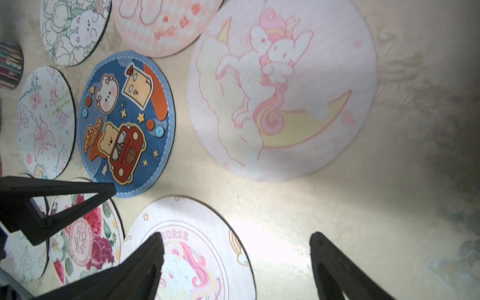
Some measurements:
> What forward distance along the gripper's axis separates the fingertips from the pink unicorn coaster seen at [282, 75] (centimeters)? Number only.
11.2
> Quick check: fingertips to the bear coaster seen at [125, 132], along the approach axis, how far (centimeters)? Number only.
14.9
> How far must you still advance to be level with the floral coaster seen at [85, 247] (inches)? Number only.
4.0
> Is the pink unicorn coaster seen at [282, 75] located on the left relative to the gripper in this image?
Nope
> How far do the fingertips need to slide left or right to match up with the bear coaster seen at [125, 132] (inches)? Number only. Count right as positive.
-6.0
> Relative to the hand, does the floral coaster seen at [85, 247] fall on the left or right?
left
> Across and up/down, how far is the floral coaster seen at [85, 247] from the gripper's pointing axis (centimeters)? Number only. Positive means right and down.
[-23.1, 15.1]
